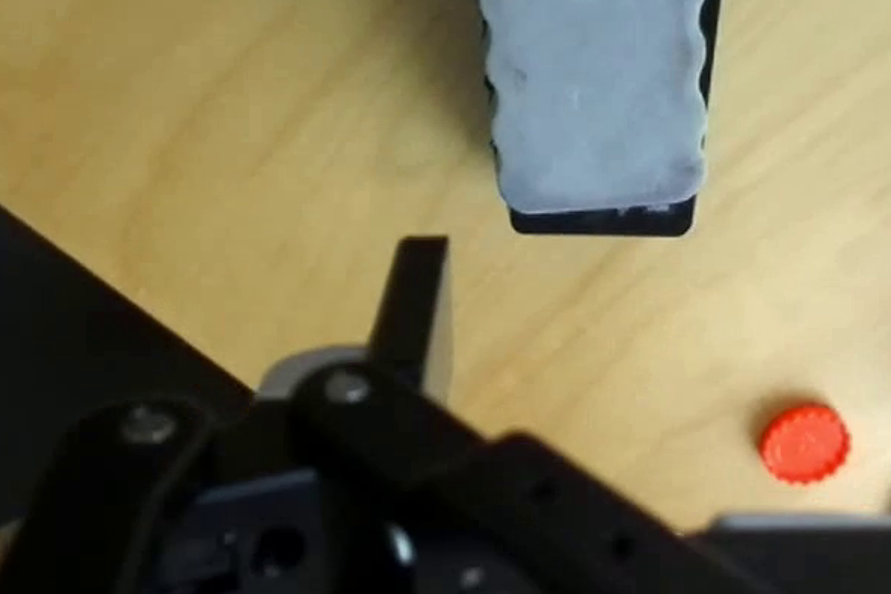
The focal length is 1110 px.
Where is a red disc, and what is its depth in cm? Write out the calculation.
Pixel: (804, 442)
Endpoints: (764, 465), (845, 424)
Apparent span = √((845 - 764)² + (465 - 424)²) = 91 px
Real span ≈ 3.2 cm
Distance from the camera = focal length · real span / apparent span = 1110 · 3.2 / 91 = 39.0 cm
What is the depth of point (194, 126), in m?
0.33
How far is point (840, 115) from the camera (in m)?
0.34
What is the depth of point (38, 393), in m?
1.23
